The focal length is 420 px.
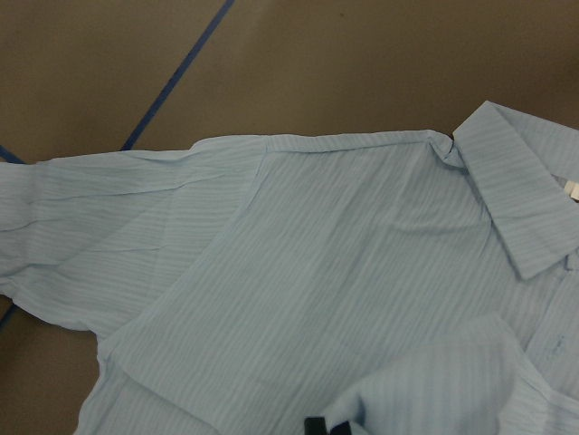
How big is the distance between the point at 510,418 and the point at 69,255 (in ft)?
1.220

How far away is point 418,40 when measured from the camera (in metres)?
0.366

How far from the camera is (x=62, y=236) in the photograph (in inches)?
15.50

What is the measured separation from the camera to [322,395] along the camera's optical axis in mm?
294

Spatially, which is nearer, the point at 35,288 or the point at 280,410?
the point at 280,410

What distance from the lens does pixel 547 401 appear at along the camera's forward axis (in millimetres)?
262

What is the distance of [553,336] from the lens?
27.3cm

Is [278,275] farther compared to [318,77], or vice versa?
[318,77]

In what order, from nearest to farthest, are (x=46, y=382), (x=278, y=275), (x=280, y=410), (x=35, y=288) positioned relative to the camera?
(x=280, y=410), (x=278, y=275), (x=46, y=382), (x=35, y=288)

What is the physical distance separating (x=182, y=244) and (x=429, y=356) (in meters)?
0.224

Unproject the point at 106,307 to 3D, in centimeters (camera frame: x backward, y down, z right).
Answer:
(-36.0, 7.9, -15.9)

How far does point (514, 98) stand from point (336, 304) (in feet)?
0.701

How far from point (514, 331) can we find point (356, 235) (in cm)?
12.5

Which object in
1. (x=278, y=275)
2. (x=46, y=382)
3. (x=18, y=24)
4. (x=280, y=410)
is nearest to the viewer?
(x=280, y=410)

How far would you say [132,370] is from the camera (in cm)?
32.9

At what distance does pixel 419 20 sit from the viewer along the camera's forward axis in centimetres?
37.2

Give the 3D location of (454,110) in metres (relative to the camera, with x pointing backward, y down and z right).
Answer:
(-0.338, -0.086, 0.133)

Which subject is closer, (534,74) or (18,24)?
(534,74)

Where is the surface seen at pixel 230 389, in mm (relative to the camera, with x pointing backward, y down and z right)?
(-308, 127, -44)

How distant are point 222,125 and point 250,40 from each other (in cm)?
9.4

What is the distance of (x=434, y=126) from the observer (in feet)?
1.112

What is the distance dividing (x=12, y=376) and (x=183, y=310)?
172 mm

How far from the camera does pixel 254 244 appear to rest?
13.55 inches
